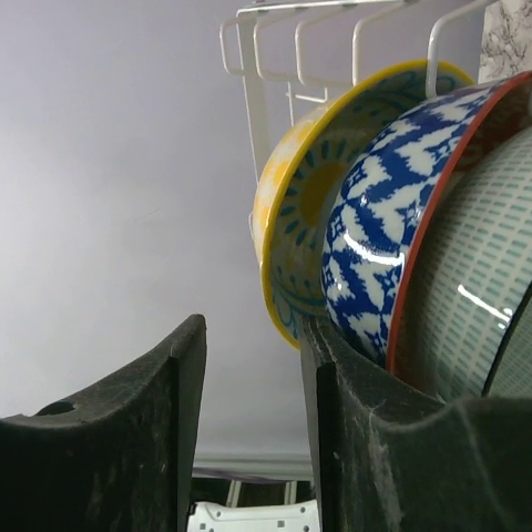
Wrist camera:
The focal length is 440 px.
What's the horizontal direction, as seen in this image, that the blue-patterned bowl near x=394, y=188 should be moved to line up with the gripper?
left
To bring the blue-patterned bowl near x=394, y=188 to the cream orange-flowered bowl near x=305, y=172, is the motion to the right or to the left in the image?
left
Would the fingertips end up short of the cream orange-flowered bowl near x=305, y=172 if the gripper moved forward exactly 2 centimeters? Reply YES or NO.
YES
